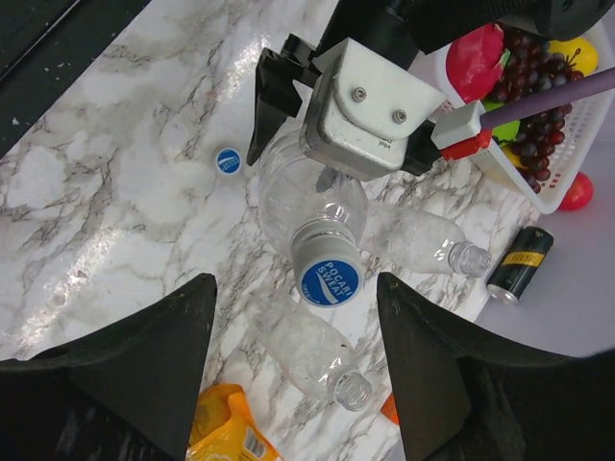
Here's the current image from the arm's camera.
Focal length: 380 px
**Question:** i need the depth for pixel (539, 254)
Answer in a sentence.
**Answer:** It's roughly 677 mm from the lens.

**Question:** Given pixel (587, 73) and pixel (37, 111), return the one farther from the camera. Answer in a sentence.
**Answer:** Pixel (587, 73) is more distant.

**Question:** Tell me the distance between the camera and pixel (539, 151). Tell me briefly.
**Answer:** Close to 531 mm.

